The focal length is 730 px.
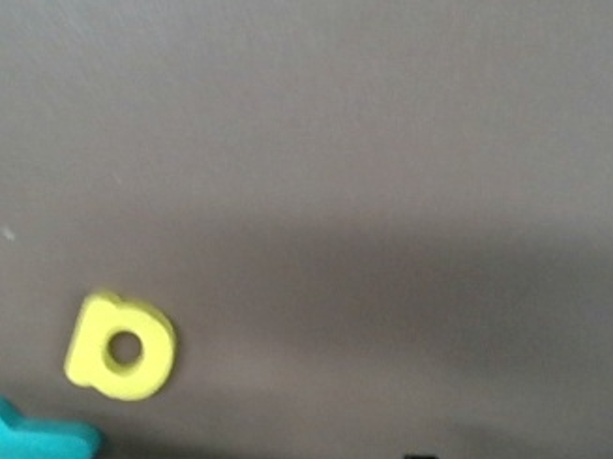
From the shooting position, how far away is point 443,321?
0.19 meters

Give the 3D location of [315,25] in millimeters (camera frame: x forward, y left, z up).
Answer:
(177, -2, 50)

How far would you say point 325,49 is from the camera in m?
0.18

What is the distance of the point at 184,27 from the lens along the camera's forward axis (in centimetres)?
17.6

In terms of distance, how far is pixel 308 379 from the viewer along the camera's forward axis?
0.19 meters

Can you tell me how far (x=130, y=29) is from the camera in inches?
6.92

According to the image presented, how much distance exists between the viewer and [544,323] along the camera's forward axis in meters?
0.19

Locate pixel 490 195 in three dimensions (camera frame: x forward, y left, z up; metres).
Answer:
(0.185, -0.045, 0.009)

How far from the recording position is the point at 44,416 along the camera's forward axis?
191mm

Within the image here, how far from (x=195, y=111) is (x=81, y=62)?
31 millimetres

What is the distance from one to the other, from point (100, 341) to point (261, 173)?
59 millimetres

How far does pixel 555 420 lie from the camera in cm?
19.5

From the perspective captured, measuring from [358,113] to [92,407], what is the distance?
104 millimetres

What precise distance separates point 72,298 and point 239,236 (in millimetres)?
47

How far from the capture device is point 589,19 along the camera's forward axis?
0.18 m

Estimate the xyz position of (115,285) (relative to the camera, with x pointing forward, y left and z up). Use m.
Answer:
(0.186, 0.050, -0.015)

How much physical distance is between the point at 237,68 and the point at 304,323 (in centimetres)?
6.7

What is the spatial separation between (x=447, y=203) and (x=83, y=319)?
0.315 ft
